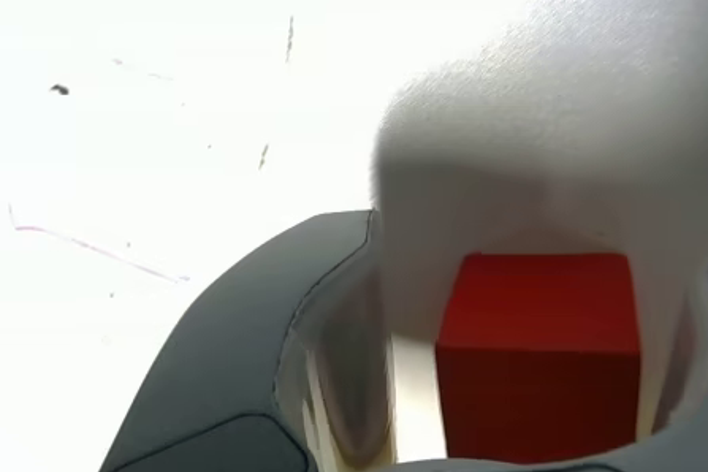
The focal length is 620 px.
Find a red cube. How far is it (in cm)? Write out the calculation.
Pixel: (539, 384)
Edge pixels: (436, 357), (639, 357)
Size in pixels = 639 − 436 = 203 px
Actual size ≈ 3.9 cm
Depth = focal length × actual size / size in pixels = 620 × 3.9 / 203 = 11.9 cm
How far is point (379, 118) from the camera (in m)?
0.15
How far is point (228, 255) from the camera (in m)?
0.18
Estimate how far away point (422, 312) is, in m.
0.17
